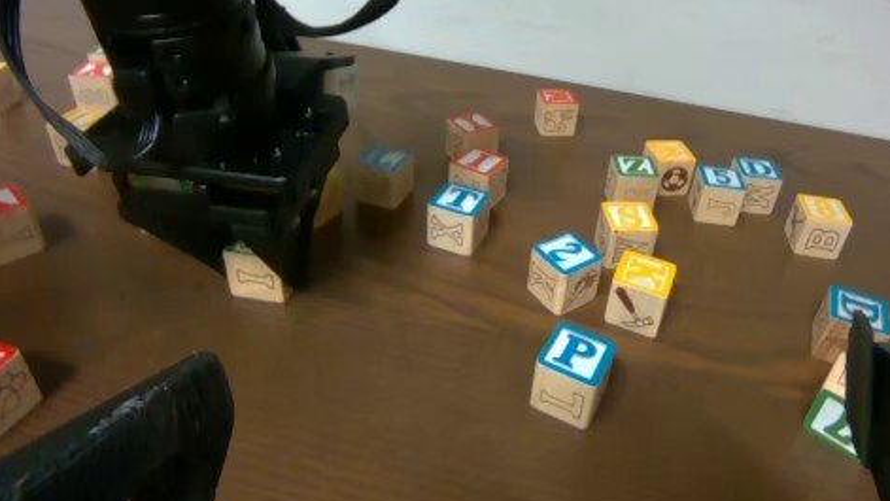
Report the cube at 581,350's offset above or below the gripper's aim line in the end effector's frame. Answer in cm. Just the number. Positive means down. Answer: 11.3
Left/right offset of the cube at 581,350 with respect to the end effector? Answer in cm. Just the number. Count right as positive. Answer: 2.0
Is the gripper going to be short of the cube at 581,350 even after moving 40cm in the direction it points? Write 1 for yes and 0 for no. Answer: 0
